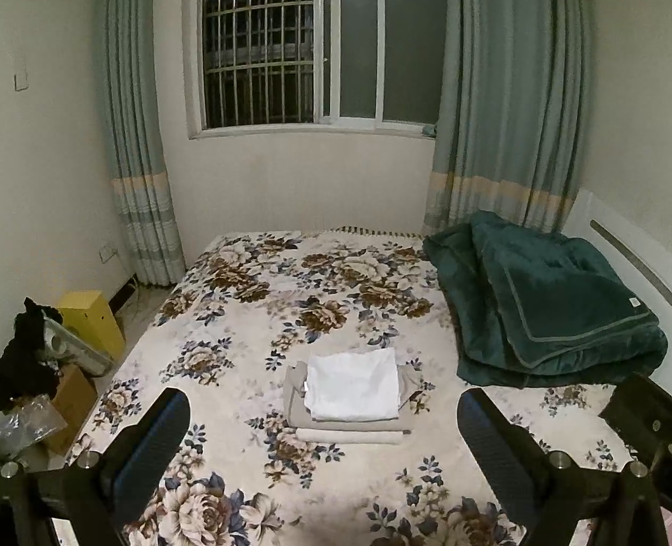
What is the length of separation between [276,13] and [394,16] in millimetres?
617

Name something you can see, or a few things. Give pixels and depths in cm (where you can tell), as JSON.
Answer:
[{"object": "folded dark green blanket", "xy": [548, 306], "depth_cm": 73.8}, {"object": "floral bedspread", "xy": [266, 317], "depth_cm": 100.7}, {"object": "black cloth", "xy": [24, 354]}, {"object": "yellow box", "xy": [93, 320], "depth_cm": 119.9}, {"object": "white folded garment", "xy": [354, 383], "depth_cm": 67.1}]

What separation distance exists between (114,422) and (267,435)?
41.7 centimetres

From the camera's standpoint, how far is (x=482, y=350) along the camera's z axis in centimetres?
78.0

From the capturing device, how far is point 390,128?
4.857 feet

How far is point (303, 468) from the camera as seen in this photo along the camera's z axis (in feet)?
1.994

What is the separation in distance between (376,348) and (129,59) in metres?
1.844

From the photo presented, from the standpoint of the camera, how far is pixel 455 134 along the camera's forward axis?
1351 millimetres

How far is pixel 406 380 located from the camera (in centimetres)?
70.0

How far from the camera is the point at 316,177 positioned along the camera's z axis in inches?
62.71

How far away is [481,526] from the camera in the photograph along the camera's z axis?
1.595ft

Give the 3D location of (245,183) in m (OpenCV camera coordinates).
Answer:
(-0.477, -0.477, 1.644)

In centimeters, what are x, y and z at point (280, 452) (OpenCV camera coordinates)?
(-11.8, 39.3, 63.3)

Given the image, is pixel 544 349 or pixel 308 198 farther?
pixel 308 198

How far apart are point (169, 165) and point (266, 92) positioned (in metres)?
0.681

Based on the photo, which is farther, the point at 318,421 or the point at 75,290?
the point at 75,290

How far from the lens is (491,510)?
516 millimetres

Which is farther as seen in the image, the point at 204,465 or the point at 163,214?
the point at 163,214
